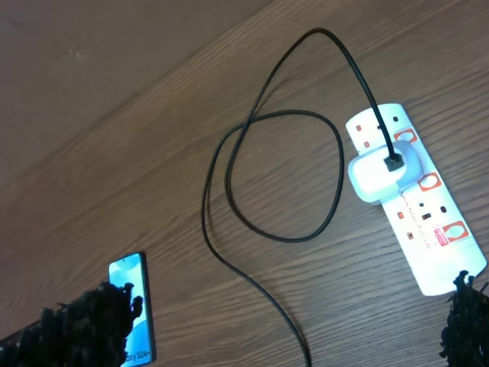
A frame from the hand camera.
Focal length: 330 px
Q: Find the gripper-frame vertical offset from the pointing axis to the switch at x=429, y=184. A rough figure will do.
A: The gripper's vertical error to the switch at x=429, y=184, expressed in its own frame, is 7 centimetres down.
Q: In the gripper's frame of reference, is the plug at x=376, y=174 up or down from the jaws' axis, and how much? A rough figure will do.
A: The gripper's vertical error to the plug at x=376, y=174, expressed in its own frame, is 6 centimetres down.
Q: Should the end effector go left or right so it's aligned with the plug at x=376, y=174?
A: From the hand's current position, the plug at x=376, y=174 is to the right.
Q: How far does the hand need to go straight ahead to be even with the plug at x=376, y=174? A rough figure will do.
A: The plug at x=376, y=174 lies ahead of the gripper tips, along the gripper axis, by 23 centimetres.
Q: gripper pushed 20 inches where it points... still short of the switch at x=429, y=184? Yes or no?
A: no
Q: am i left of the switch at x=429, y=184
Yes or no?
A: yes
